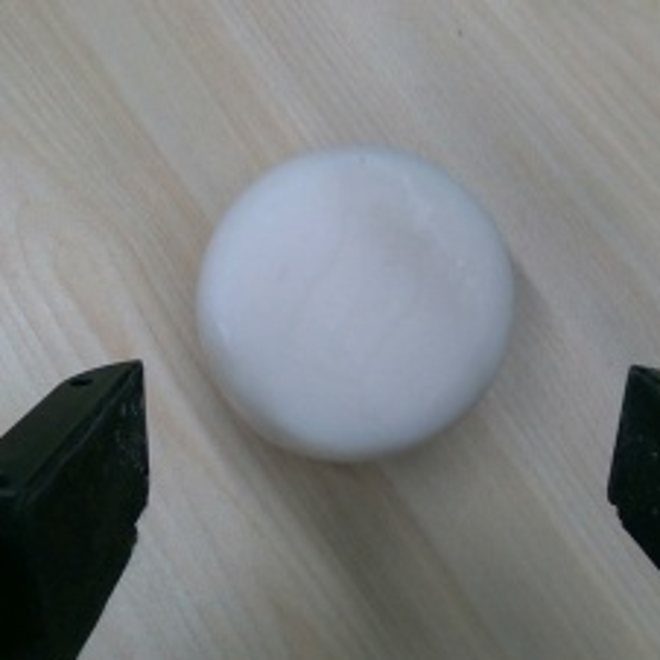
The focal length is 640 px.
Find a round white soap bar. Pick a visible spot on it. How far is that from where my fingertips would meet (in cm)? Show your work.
Where the fingertips would meet: at (367, 399), depth ≈ 11.2 cm
Round white soap bar: at (357, 290), depth ≈ 12.2 cm
Ahead = object depth − fingertip depth = 12.2 − 11.2 = 1.0 cm
Right of the fingertips ≈ -0.1 cm
Down from the fingertips ≈ -2.0 cm
Total distance = √(ahead² + right² + down²) = √(1.0² + (-0.1)² + (-2.0)²) = 2.2 cm
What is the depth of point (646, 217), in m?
0.16
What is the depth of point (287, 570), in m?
0.15
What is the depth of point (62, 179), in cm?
15.9
